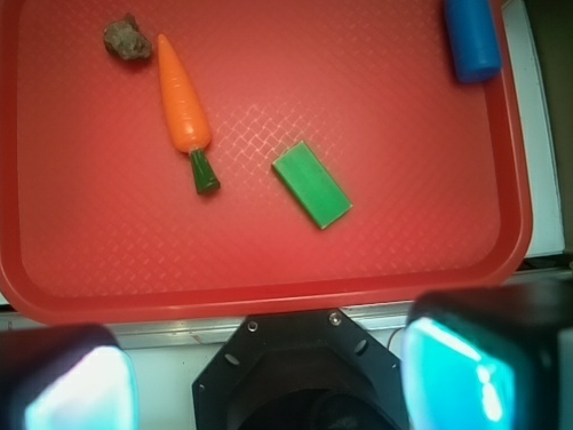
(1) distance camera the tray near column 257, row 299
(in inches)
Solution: approx. 10.5 in
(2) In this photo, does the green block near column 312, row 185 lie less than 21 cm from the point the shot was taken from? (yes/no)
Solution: no
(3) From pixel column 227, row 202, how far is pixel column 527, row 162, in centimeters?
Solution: approx. 24.2 cm
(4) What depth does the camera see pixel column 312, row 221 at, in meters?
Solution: approx. 0.288 m
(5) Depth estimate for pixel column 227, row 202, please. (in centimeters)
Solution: approx. 28.6 cm
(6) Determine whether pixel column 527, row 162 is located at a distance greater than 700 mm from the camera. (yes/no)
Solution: no
